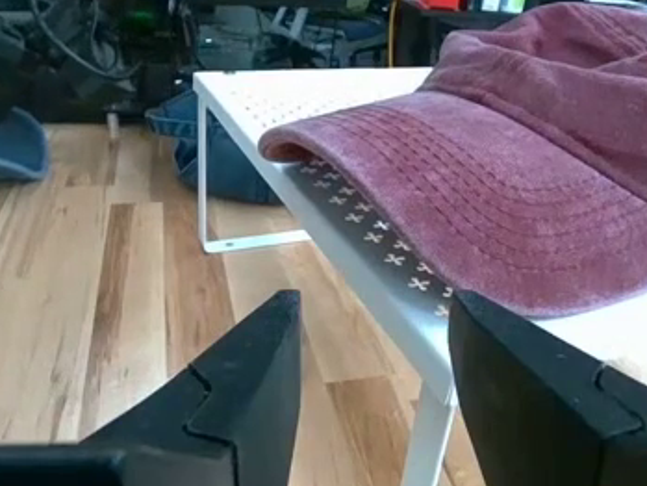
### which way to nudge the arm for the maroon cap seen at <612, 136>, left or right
right

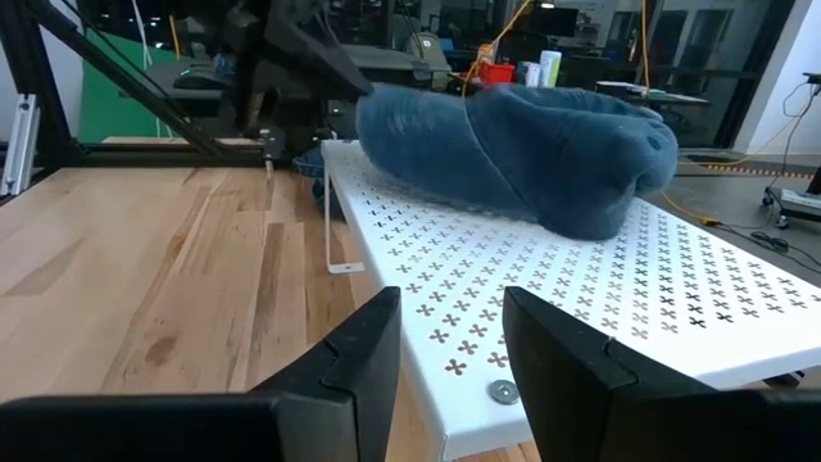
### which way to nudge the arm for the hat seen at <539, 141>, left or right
right

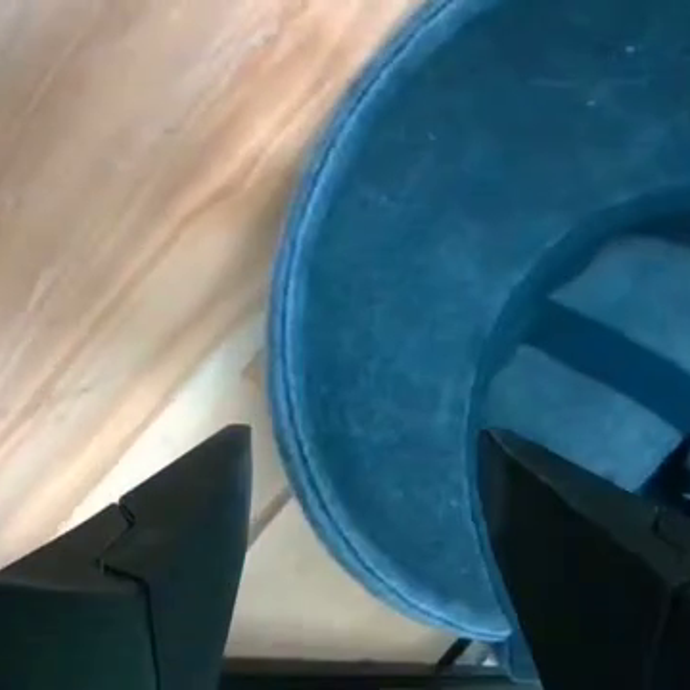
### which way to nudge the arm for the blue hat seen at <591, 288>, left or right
right

